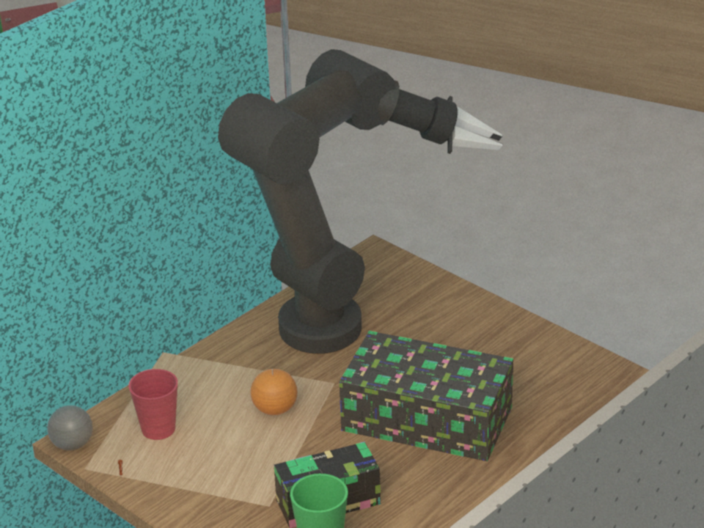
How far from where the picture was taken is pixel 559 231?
429.3cm

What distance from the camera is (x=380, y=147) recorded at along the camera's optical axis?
4642 mm

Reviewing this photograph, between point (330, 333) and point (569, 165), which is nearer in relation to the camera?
point (330, 333)

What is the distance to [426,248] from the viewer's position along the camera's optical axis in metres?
4.249

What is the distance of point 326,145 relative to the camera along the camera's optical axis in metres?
4.656

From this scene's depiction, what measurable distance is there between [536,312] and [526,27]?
1117 millimetres

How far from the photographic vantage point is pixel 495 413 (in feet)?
8.489

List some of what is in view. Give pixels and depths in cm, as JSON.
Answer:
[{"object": "cup", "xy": [155, 402], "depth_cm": 260.3}, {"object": "box", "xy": [427, 395], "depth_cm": 257.6}]

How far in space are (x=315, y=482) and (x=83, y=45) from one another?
0.817 meters

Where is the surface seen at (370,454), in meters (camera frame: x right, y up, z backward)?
(0.026, -0.267, -2.513)

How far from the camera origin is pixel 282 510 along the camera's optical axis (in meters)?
2.509

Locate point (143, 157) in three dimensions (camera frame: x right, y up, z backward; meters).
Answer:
(-0.347, 0.177, -2.972)

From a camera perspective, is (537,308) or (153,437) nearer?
(153,437)

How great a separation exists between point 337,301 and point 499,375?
313 millimetres

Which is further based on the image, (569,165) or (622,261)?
(569,165)

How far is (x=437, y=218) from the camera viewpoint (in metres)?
4.356

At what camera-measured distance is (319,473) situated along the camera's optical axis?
2.483 m

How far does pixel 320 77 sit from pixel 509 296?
4.301 feet
